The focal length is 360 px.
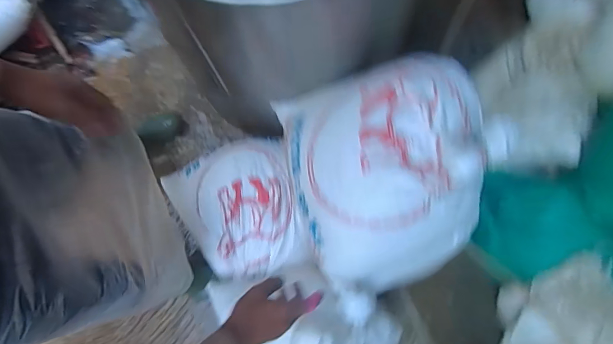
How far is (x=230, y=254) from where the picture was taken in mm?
1069

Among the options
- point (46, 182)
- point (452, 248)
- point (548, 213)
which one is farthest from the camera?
point (548, 213)

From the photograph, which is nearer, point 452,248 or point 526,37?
point 452,248

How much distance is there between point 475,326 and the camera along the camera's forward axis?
43.97 inches

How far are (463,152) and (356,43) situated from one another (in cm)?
58.7

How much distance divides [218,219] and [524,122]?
0.986 metres

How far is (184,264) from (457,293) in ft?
2.780

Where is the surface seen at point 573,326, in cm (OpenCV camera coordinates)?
(69.6, 40.4, 93.8)

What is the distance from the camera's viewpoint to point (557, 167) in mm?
1034

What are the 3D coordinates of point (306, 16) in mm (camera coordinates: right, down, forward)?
(1, -466, 1077)

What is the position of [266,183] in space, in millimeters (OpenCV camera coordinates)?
(-116, 33, 1047)

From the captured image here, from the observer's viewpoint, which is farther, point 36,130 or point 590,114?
point 590,114

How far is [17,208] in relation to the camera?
1.741 ft

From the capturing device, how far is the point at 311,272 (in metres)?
1.050

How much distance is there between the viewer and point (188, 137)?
4.303 ft

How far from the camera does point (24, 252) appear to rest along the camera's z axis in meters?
0.517

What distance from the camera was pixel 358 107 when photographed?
80.0 cm

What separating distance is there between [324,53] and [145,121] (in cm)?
68.0

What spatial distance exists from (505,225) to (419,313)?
1.276 ft

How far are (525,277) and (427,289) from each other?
0.936 ft

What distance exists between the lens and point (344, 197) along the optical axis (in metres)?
0.760

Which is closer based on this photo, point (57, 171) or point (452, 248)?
point (57, 171)

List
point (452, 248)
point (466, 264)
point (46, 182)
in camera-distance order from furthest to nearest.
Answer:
point (466, 264)
point (452, 248)
point (46, 182)
